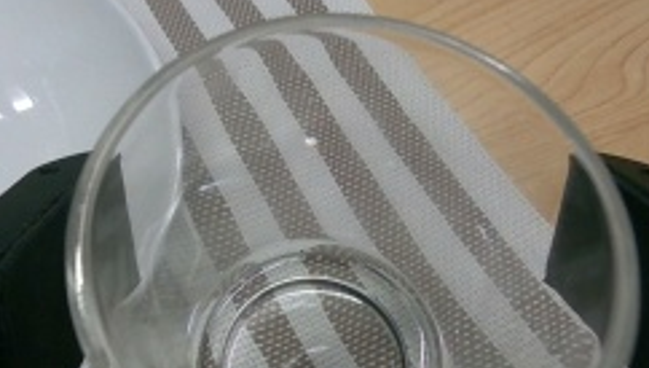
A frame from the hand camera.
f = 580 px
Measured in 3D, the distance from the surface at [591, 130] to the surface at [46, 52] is 18.3 centimetres.
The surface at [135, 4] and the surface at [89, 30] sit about 3.2 centimetres from each other.
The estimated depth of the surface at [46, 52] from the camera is 19.0 centimetres.
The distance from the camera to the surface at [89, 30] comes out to 18.7 centimetres.
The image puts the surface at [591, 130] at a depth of 20.0 centimetres.
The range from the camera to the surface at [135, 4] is 21.4 centimetres.
